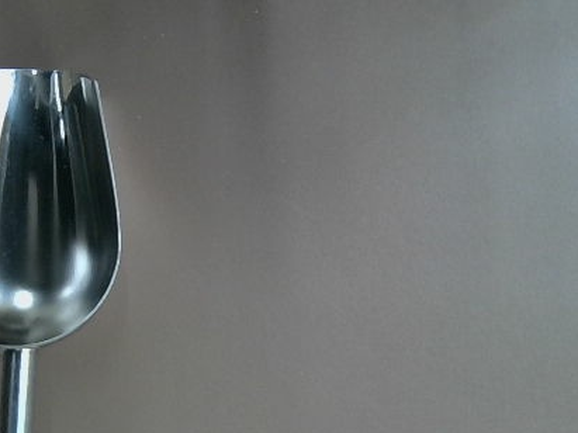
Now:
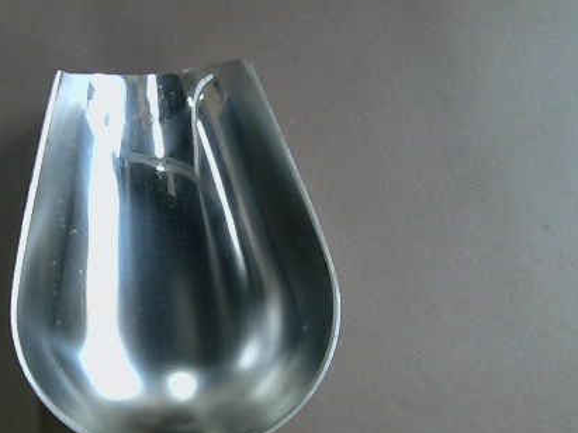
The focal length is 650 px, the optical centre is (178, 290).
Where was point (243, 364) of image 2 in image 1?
[63, 289]
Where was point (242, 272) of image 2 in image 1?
[72, 227]
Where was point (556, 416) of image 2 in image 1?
[282, 345]
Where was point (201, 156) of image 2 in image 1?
[58, 140]
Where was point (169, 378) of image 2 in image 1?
[16, 293]
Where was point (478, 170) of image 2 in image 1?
[267, 169]
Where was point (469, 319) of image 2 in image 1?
[237, 274]
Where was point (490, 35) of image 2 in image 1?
[300, 63]
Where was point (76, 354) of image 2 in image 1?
out of view
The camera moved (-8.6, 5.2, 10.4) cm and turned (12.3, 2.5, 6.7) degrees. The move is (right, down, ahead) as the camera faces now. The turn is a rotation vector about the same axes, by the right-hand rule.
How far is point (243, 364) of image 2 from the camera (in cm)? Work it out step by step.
Same point in image 1: (63, 289)
Lens distortion: small
Without the rotation = (63, 289) rotated by (-12.3, -2.5, -6.7) degrees = (39, 447)
Parallax in x = 39 − 243 = -204 px
Pixels from centre = 39 − 178 = -139 px
Depth = (focal length × move right − pixels from centre × move ahead) ÷ parallax = (650 × (-8.6) − (-139) × 10.4) ÷ (-204) = (-5590 − (-1445.6)) ÷ (-204) = -4144.4 ÷ (-204) = 20.3 cm
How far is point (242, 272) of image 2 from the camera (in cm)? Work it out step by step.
Same point in image 1: (72, 227)
Lens distortion: small
Without the rotation = (72, 227) rotated by (-12.3, -2.5, -6.7) degrees = (44, 382)
Parallax in x = 44 − 242 = -198 px
Pixels from centre = 44 − 178 = -134 px
Depth = (focal length × move right − pixels from centre × move ahead) ÷ parallax = (650 × (-8.6) − (-134) × 10.4) ÷ (-198) = (-5590 − (-1393.6)) ÷ (-198) = -4196.4 ÷ (-198) = 21.2 cm
